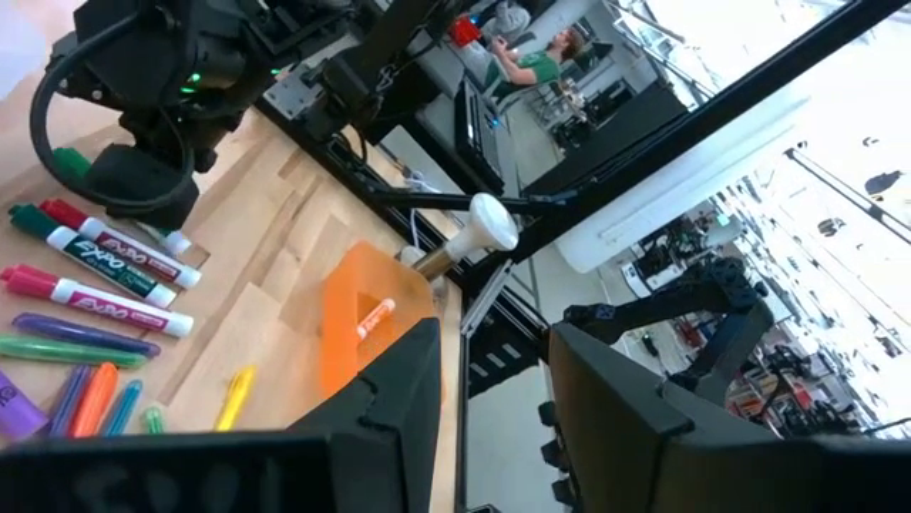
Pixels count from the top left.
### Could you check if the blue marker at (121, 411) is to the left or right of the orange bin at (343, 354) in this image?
left

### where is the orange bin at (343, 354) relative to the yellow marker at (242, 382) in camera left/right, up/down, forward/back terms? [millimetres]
67 to the right, 9 up, 77 forward

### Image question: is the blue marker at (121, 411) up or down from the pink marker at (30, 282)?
down

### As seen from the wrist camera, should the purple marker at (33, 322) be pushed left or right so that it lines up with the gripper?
right

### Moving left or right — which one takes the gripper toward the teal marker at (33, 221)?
left

